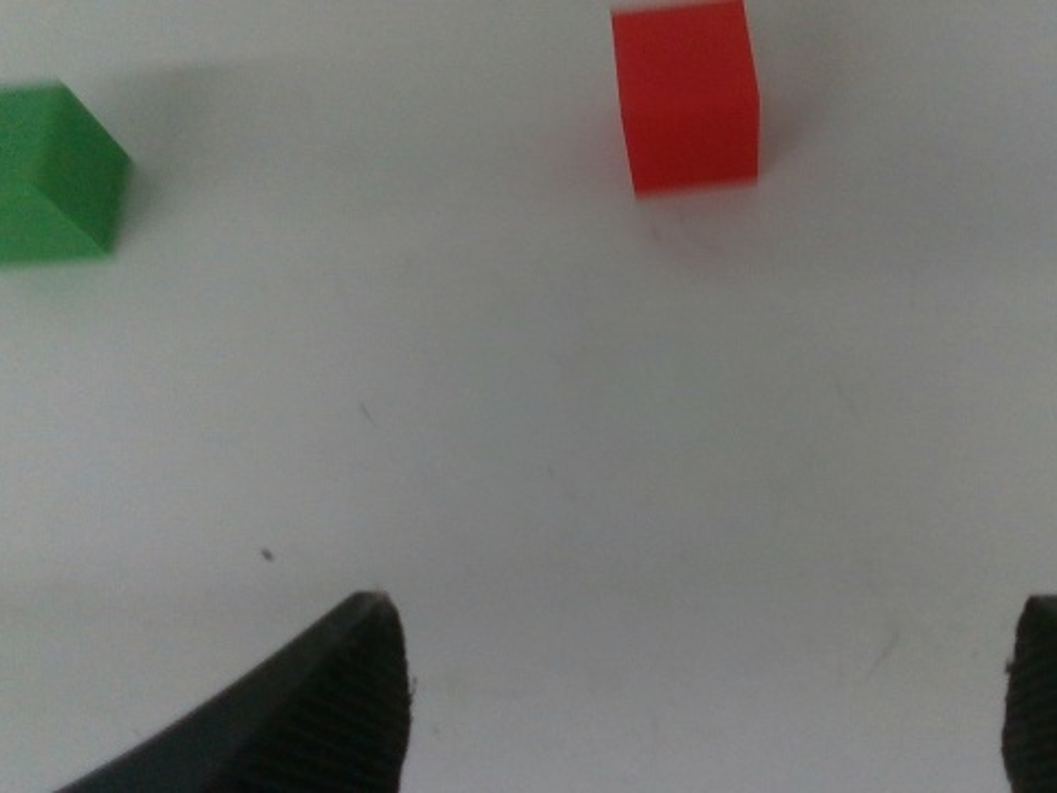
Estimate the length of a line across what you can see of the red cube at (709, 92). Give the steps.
True size ≈ 4.9 cm
Edge pixels: (619, 104), (758, 87)
Size in the image = √((758 − 619)² + (104 − 87)²) = 140 px
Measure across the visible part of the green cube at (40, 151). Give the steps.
True size ≈ 6.8 cm
Edge pixels: (40, 84), (40, 263)
Size in the image = 263 − 84 = 179 px
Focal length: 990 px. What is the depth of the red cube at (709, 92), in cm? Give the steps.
Depth = focal length × true size / size in the image = 990 × 4.9 / 140 = 34.6 cm
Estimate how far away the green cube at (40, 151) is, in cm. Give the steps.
Depth = focal length × true size / size in the image = 990 × 6.8 / 179 = 37.6 cm
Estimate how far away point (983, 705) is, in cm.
31.5
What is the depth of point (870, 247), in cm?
37.9
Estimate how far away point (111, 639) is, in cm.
34.3
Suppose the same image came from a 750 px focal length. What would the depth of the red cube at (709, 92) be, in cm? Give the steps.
Depth = focal length × true size / size in the image = 750 × 4.9 / 140 = 26.3 cm
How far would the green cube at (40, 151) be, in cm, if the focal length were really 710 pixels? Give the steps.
Depth = focal length × true size / size in the image = 710 × 6.8 / 179 = 27.0 cm
